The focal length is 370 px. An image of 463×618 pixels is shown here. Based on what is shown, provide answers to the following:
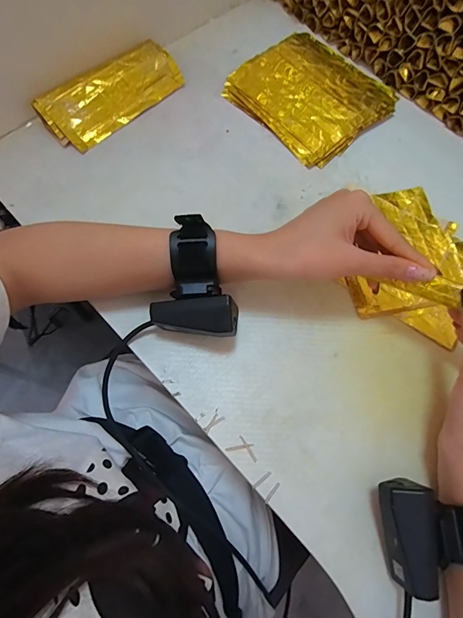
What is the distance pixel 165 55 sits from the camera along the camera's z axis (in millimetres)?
413

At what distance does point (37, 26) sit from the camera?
35.8 cm

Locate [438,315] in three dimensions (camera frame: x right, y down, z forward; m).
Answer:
(0.198, 0.006, 0.351)

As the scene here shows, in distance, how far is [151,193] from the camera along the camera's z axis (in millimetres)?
375

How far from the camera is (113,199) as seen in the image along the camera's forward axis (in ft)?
1.211

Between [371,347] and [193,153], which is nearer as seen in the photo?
[371,347]

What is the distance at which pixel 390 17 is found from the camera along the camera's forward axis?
15.91 inches

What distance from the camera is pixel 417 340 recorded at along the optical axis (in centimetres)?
33.8

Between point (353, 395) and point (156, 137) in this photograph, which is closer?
point (353, 395)

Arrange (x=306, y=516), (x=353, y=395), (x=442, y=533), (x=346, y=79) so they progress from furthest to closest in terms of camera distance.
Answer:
1. (x=346, y=79)
2. (x=353, y=395)
3. (x=306, y=516)
4. (x=442, y=533)

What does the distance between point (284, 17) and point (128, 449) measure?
55.7 cm

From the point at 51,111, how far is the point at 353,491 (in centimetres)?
45.8

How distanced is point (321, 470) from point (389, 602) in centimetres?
9.9

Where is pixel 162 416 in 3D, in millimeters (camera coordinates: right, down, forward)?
(-72, 113, 388)

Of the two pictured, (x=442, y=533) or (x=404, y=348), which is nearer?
(x=442, y=533)

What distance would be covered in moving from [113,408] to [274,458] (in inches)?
7.76

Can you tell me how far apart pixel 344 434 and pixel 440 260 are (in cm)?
19.6

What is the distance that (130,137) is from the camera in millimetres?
401

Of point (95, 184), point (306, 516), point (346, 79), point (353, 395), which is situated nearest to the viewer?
point (306, 516)

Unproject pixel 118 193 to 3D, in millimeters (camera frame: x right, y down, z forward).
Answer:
(-114, -116, 372)

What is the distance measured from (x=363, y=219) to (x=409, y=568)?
0.247m

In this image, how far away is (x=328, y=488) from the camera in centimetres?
29.4

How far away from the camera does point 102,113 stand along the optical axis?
1.317 feet
